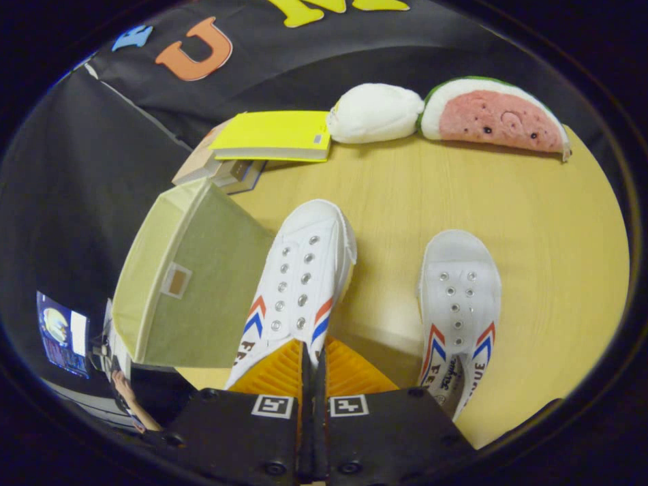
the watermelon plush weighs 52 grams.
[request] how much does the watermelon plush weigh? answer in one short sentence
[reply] it weighs 52 grams.
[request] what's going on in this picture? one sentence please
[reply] a gripper with orange-yellow fingers is over a light wooden table holding a pair of white sneakers, a pale green fabric bin, some books, a white bundle and a watermelon plush.
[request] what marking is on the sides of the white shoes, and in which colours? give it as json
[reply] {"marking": "chevron stripes", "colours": ["red", "blue"]}
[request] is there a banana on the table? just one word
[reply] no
[request] I want to know how far the storage box at 182,290 is from the camera. Answer in a sentence.
[reply] Relative to the camera, the storage box at 182,290 sits at a depth of 20 cm.
[request] Roughly how far is the storage box at 182,290 from pixel 350,384 in the actual scene? Answer in a sentence.
[reply] The straight-line distance between the storage box at 182,290 and pixel 350,384 is 21 cm.
